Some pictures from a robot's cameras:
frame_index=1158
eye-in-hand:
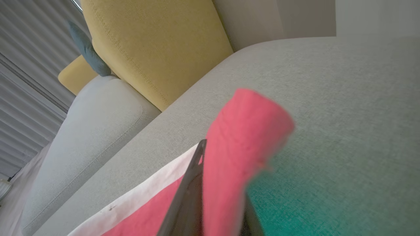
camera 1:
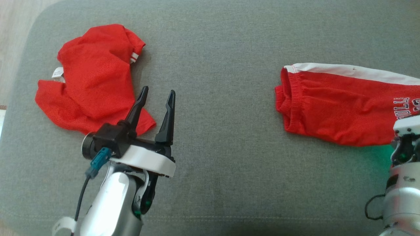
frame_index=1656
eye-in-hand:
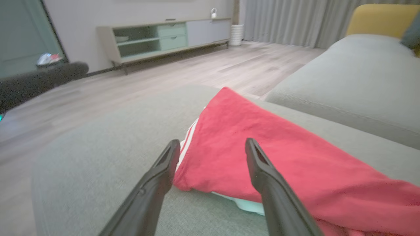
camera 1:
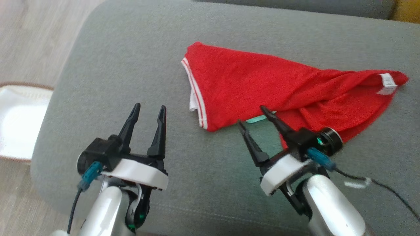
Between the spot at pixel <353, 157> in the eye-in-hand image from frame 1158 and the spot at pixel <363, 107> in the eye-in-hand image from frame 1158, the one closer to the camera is the spot at pixel <353, 157> in the eye-in-hand image from frame 1158.
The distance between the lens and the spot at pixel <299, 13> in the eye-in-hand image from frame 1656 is 285.3 centimetres.
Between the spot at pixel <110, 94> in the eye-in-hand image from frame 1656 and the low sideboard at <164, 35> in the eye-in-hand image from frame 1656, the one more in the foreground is the spot at pixel <110, 94> in the eye-in-hand image from frame 1656.
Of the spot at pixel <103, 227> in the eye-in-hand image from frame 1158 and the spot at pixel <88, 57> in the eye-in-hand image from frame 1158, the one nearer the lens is the spot at pixel <103, 227> in the eye-in-hand image from frame 1158.
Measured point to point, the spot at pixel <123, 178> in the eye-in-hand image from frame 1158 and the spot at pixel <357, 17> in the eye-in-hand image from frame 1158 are 72.1 centimetres apart.
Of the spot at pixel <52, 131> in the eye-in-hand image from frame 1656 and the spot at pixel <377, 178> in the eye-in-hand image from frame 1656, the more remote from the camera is the spot at pixel <52, 131> in the eye-in-hand image from frame 1656.
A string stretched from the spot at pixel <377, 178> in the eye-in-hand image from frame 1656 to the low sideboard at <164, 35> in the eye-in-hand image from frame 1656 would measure 234.1 centimetres.
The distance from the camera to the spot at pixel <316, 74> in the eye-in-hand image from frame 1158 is 20.0 centimetres.
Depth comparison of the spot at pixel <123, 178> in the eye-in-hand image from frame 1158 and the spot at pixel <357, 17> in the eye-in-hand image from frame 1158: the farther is the spot at pixel <357, 17> in the eye-in-hand image from frame 1158.
